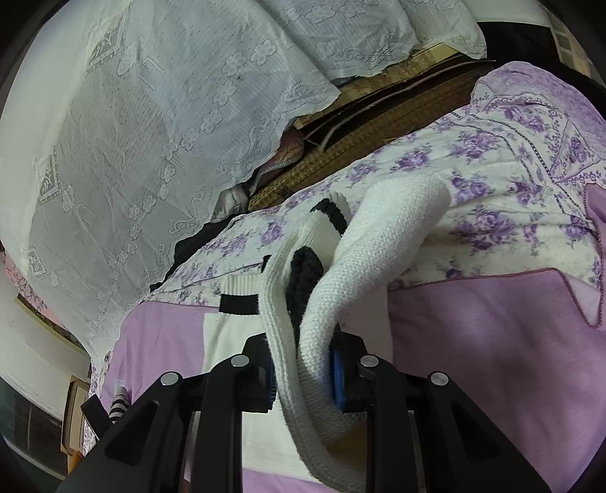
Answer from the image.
How far off is pixel (x=453, y=324) from whoever took this picture? Measure in centimeters. Answer: 15.1 cm.
In terms of distance from the camera, by what margin does pixel (x=149, y=286) exceed pixel (x=184, y=308)? Measure in centimeters. Answer: 23.2 cm.
Who is nearer to the camera, pixel (x=327, y=347) or pixel (x=239, y=88)? Answer: Pixel (x=327, y=347).
Looking at this photo, is pixel (x=399, y=171) or pixel (x=316, y=416) farther from where the picture was taken? Answer: Pixel (x=399, y=171).
How much is the distance from pixel (x=316, y=416) to pixel (x=184, y=308)? Measure in centimeters. Answer: 43.8 cm.
